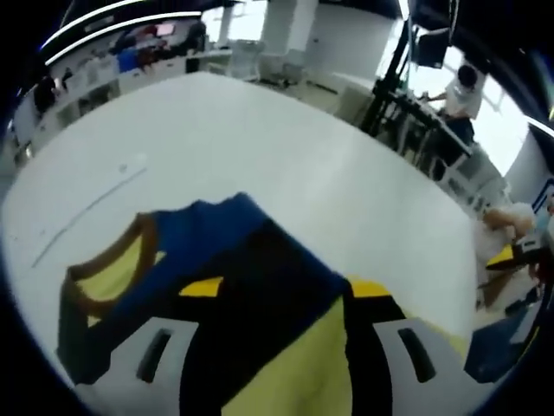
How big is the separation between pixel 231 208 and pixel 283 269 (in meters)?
0.080

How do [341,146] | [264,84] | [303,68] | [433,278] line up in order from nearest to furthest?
[433,278], [341,146], [303,68], [264,84]

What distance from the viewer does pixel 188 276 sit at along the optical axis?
0.131m

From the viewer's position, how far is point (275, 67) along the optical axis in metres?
2.535

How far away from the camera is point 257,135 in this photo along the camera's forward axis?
30.7cm

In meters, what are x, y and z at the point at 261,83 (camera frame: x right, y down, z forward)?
(-0.447, -2.418, 3.153)

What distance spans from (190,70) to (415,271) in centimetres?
375.9

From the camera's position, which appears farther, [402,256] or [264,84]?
[264,84]

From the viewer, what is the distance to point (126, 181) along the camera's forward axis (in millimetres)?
186

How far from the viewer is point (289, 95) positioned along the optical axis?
2899mm

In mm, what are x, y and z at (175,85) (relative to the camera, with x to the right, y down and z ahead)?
(-400, -433, 486)

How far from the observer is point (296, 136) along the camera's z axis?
0.331m

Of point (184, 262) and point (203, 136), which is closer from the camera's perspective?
point (184, 262)

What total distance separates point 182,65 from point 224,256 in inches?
89.74

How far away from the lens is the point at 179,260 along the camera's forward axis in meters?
0.138

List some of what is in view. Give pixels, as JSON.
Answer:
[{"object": "brown-trimmed neckline", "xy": [108, 269]}]

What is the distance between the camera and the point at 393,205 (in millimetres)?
257

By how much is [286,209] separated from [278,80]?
3.299 metres
